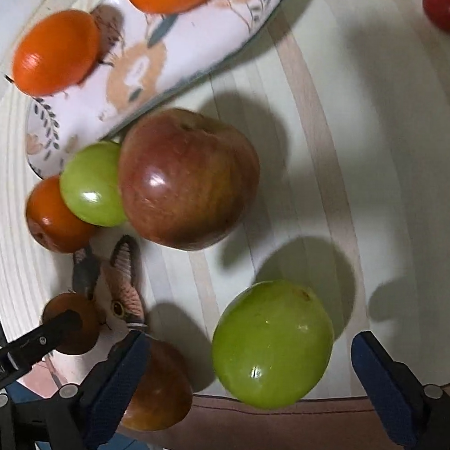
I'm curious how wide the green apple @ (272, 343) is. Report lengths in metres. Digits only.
0.05
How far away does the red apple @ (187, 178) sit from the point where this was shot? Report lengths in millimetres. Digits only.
94
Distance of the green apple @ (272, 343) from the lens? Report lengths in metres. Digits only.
0.10
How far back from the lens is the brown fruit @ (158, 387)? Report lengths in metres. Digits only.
0.14
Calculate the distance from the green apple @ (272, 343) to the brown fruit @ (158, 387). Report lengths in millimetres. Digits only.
80
